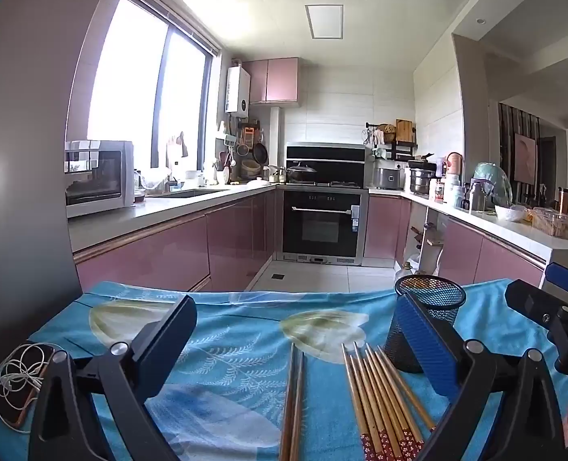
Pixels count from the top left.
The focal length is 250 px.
Input: Ranking the spot at (254, 144) and the spot at (356, 214) by distance from the camera, which comes out farther?
Output: The spot at (254, 144) is deeper.
Input: distance from camera to the spot at (309, 165) in cm?
Output: It's 285 cm away.
Input: Please tell me whether the spot at (299, 209) or the spot at (137, 260) is farther from the camera.
Output: I'd go with the spot at (299, 209).
Input: how far is it the spot at (254, 144) to the spot at (299, 209)
Give it in cm.
Output: I'd say 106 cm.
Input: How distant is the spot at (303, 192) from the spot at (137, 260) in cm?
Output: That's roughly 199 cm.
